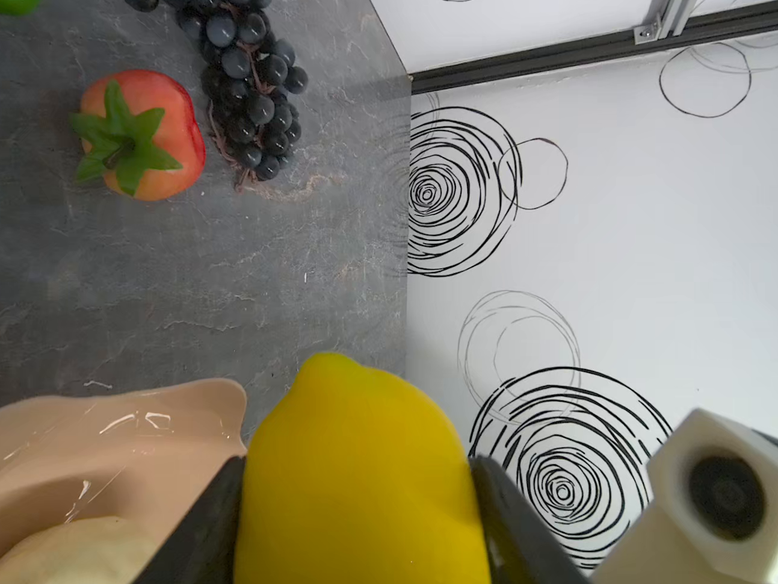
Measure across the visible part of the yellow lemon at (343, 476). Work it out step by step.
Actual size ≈ 4.6 cm
Edge pixels: (244, 476), (470, 476)
Apparent size = 470 - 244 = 226 px
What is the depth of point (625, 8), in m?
0.625
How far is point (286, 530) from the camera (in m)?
0.073
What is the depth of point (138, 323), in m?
0.227
